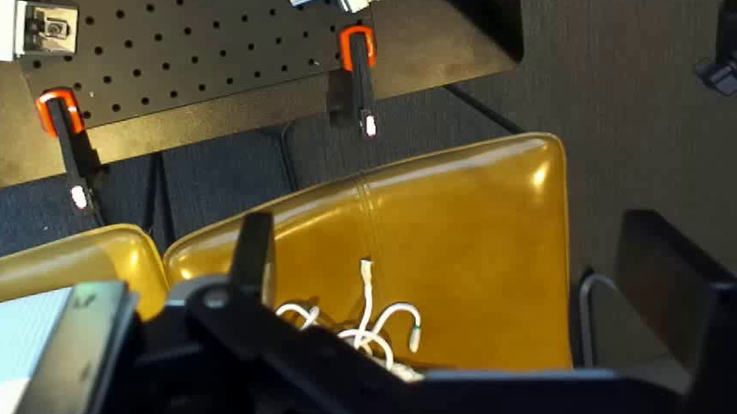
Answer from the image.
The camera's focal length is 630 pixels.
How much distance separates the camera from the tan leather chair at (474, 219) in m? Round it. Answer in a sentence.
That's 0.73 meters.
Say whether the perforated plate at (164, 20) is located less than 0.2 meters from the camera that shot this. Answer yes or no.
No
Depth estimate for the spot at pixel (295, 210), please. In m, please. Round it. Answer in a sentence.
It's roughly 0.68 meters from the lens.
Please report the distance between the lens and the spot at pixel (225, 101). In m, please. Round it. Answer in a sentence.
The depth is 0.57 meters.
How long would a straight line from the perforated plate at (164, 20) to the tan leather chair at (474, 219) be in m? Round it. Tell me briefly.
Roughly 0.40 meters.
How far do you reckon the spot at pixel (404, 366) is from the spot at pixel (225, 101) in m? Round it. Tell me briefly.
Best guess: 0.39 meters.
what depth is the spot at pixel (730, 124) at
In m, please. Round it. Tell me briefly.
Close to 1.79 meters.
From where the camera sits, does the spot at pixel (404, 366) lie nearer than the spot at pixel (416, 10)? Answer yes or no.
No
